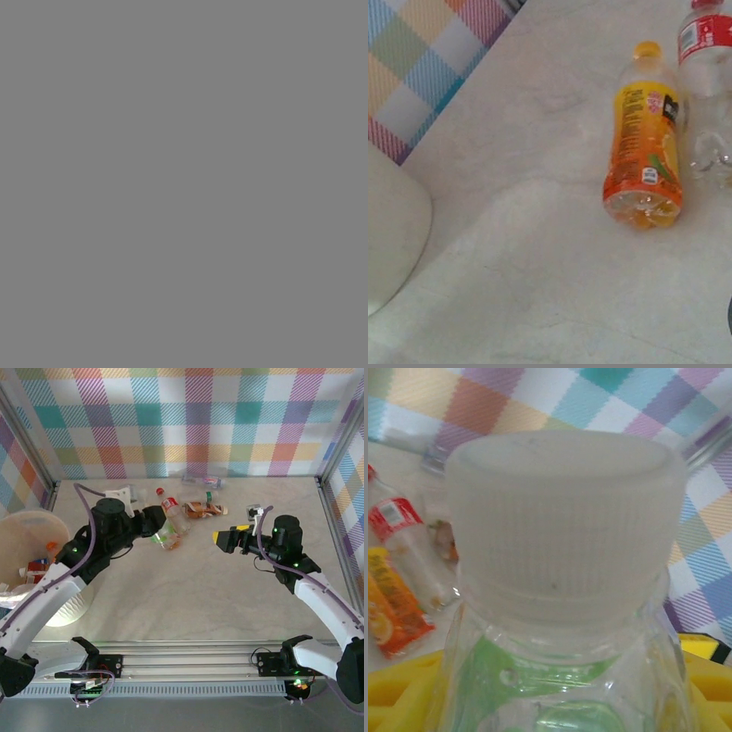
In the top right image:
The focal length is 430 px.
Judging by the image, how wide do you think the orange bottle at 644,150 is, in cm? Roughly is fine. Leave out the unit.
6
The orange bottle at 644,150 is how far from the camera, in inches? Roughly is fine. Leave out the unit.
14
